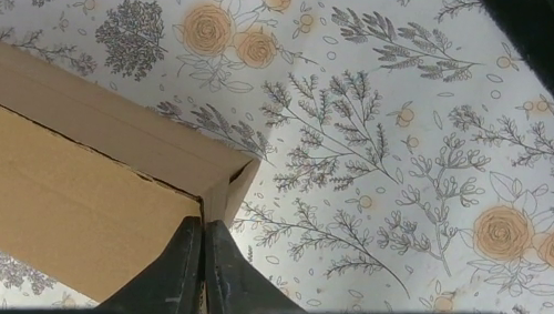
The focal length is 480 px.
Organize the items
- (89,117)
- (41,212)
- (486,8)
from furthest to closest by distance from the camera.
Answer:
(486,8), (89,117), (41,212)

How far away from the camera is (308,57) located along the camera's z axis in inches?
14.43

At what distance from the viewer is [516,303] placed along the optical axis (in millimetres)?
370

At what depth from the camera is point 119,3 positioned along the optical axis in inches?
14.51

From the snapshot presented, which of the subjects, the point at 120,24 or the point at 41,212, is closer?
the point at 41,212

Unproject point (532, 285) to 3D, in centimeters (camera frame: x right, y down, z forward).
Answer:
(18.0, 9.3, 36.9)

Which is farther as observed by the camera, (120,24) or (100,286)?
(120,24)

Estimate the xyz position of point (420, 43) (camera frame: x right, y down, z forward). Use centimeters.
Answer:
(10.1, -8.1, 36.4)

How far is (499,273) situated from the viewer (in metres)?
0.37

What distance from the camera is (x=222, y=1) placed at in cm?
36.6

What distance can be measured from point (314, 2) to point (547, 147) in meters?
0.19

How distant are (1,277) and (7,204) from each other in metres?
0.24

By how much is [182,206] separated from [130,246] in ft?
0.09

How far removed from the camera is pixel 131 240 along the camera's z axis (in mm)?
184

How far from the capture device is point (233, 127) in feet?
1.21

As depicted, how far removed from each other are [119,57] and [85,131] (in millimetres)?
194

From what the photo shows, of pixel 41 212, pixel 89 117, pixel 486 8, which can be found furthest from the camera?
pixel 486 8

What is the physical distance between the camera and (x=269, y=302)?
3.27 inches

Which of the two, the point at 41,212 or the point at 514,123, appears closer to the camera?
the point at 41,212

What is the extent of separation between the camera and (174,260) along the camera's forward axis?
0.331ft

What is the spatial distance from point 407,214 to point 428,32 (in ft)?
0.43

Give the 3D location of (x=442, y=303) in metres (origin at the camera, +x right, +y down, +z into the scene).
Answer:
(0.120, 0.108, 0.371)

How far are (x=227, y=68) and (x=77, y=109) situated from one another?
0.17 metres
